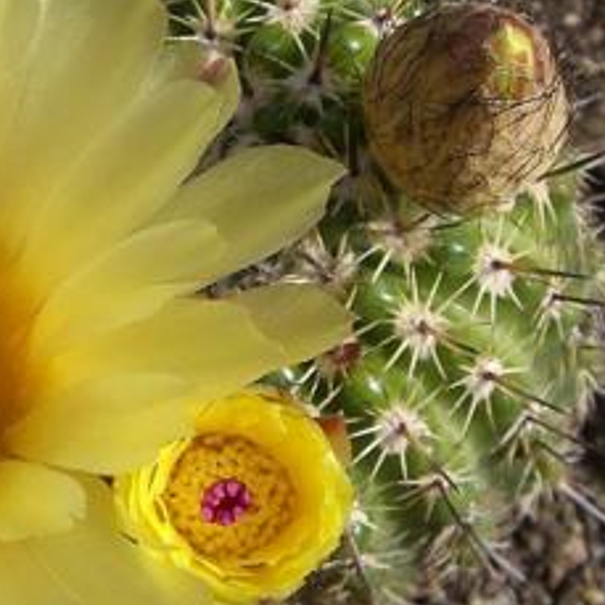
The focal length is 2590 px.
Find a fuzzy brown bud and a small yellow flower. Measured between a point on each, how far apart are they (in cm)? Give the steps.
Fuzzy brown bud: at (466, 106), depth ≈ 21.1 cm
Small yellow flower: at (244, 500), depth ≈ 21.0 cm
Gap in the image plane ≈ 3.7 cm
Depth gap = 21.1 - 21.0 = 0.1 cm
Distance = √(gap in the image plane² + depth gap²) = √(3.7² + 0.1²) = 3.7 cm
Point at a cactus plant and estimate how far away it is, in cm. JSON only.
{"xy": [410, 268], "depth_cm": 23.2}
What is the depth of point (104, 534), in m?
0.200
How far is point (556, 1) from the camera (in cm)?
33.1
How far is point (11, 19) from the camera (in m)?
0.209
